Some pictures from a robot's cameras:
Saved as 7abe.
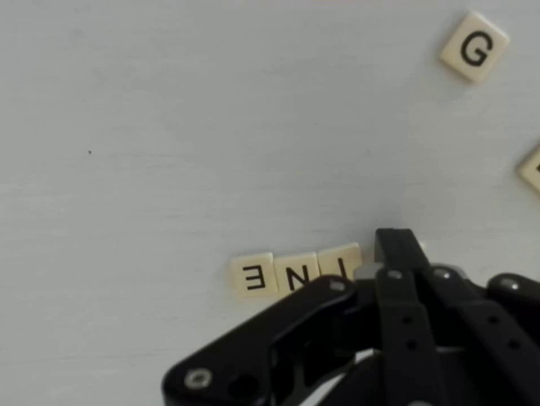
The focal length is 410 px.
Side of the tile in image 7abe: right.
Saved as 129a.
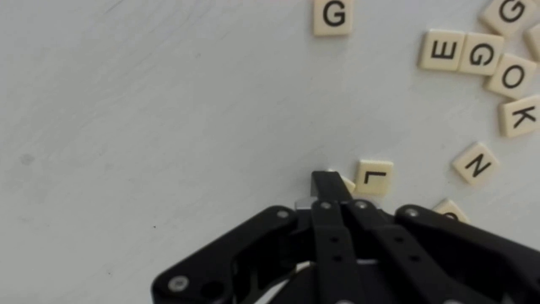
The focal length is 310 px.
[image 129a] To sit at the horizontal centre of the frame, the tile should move left.
